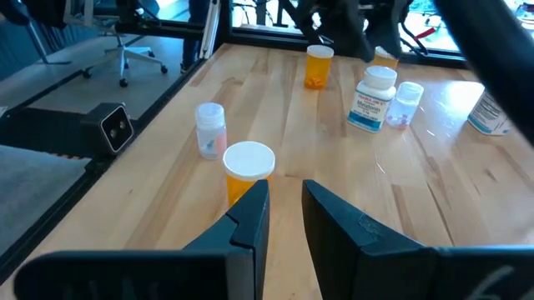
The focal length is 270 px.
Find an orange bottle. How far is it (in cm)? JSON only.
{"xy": [249, 170], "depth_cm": 22.2}
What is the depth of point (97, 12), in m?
1.906
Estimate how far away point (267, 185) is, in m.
0.100
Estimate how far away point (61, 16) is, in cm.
190.4
